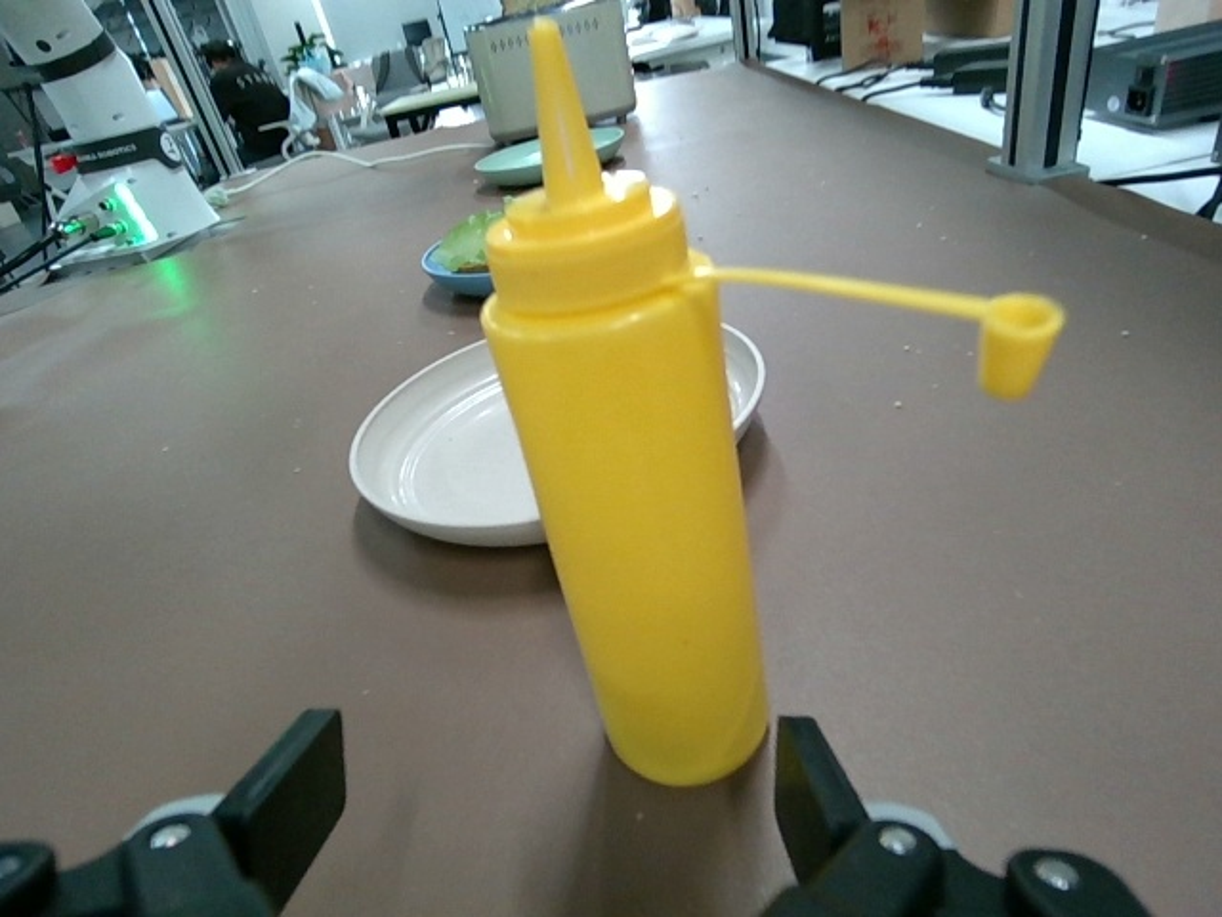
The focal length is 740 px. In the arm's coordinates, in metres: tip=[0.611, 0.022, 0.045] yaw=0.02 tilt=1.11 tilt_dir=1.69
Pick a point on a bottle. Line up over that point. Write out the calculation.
Bottle: at (631, 497)
Where the gripper would land: (610, 839)
Error right in the picture ≈ 0.025 m
Error up in the picture ≈ 0.012 m
Picture right, in the arm's axes = (cos(yaw), sin(yaw)) = (cos(0.02), sin(0.02)) = (1.000, 0.020)
Picture up, in the arm's axes = (-sin(yaw), cos(yaw)) = (-0.020, 1.000)
Move = error right · picture right + error up · picture up = 0.025 · (1.000, 0.020) + 0.012 · (-0.020, 1.000) = (0.025, 0.013) m
Target = tip + move = (0.611, 0.022) + (0.025, 0.013) = (0.636, 0.035) m
Length of the move = √(0.025² + 0.013²) = 0.028 m
Lined up already (within 0.02 m)? 0.028 ≥ 0.02, so no
